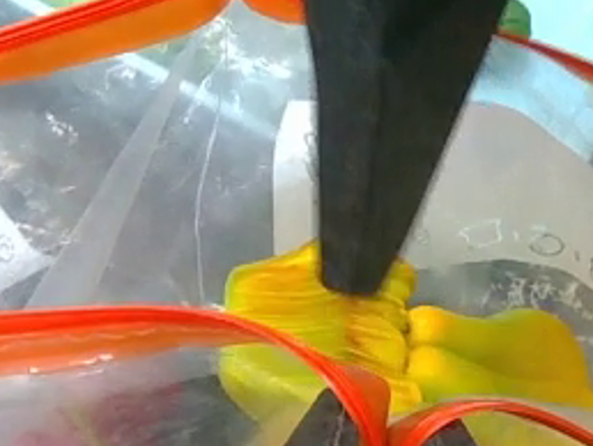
For this image, determine the depth of the surface at (440, 380). Answer in inches. Round it. Approx. 8 inches
For this image, determine the depth of the surface at (373, 332). Answer in inches. Round it. Approx. 8 inches
For this image, determine the depth of the surface at (345, 168). Answer in inches. Round it. Approx. 5 inches
For this image, determine the depth of the surface at (359, 256). Answer in inches. Round it. Approx. 5 inches
For this image, determine the depth of the surface at (426, 431). Answer in inches. Round it. Approx. 5 inches
For this image, determine the depth of the surface at (327, 334). Answer in inches. Round it. Approx. 8 inches
Tell me the distance between the camera and the surface at (447, 444). Answer in inches. Round it. Approx. 4 inches
